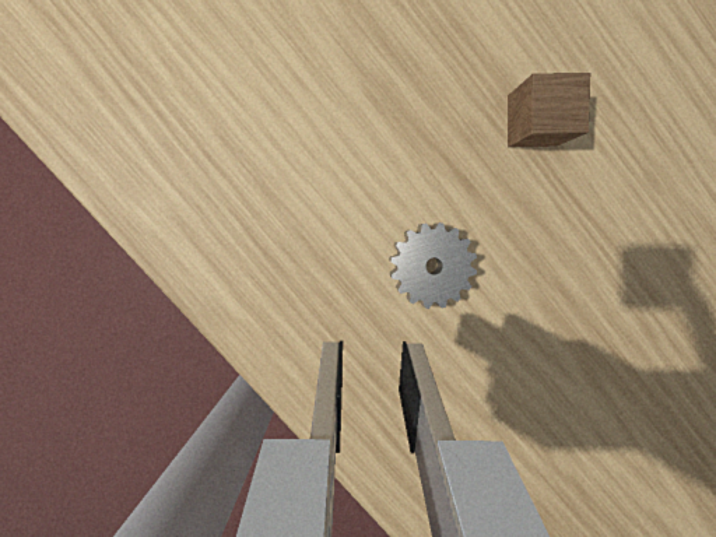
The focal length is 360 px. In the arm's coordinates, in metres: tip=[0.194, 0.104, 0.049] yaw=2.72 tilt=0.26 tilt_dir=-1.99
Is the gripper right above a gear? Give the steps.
Gear: pixel (446, 267)
Where the gripper would land: (361, 305)
Offset right in the image ≈ 0.055 m
Offset up in the image ≈ 0.029 m
Image right, in the arm's axes = (cos(yaw), sin(yaw)) = (cos(2.72), sin(2.72)) = (-0.912, 0.409)
Image up, in the arm's axes = (-sin(yaw), cos(yaw)) = (-0.409, -0.912)
Move = offset right × image right + offset up × image up = 0.055 × (-0.912, 0.409) + 0.029 × (-0.409, -0.912) = (-0.062, -0.004) m
New position = tip + move = (0.194, 0.104) + (-0.062, -0.004) = (0.132, 0.100) m
Distance to move = √((-0.062)² + (-0.004)²) = 0.062 m
Lined up (within 0.02 m)? 0.062 ≥ 0.02, so no
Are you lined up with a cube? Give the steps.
Cube: pixel (548, 109)
Where the gripper would land: (361, 305)
Offset right in the image ≈ 0.106 m
Offset up in the image ≈ 0.124 m
Image right, in the arm's axes = (cos(yaw), sin(yaw)) = (cos(2.72), sin(2.72)) = (-0.912, 0.409)
Image up, in the arm's axes = (-sin(yaw), cos(yaw)) = (-0.409, -0.912)
Move = offset right × image right + offset up × image up = 0.106 × (-0.912, 0.409) + 0.124 × (-0.409, -0.912) = (-0.147, -0.070) m
New position = tip + move = (0.194, 0.104) + (-0.147, -0.070) = (0.047, 0.034) m
Distance to move = √((-0.147)² + (-0.070)²) = 0.163 m
Lined up (within 0.02 m)? 0.163 ≥ 0.02, so no
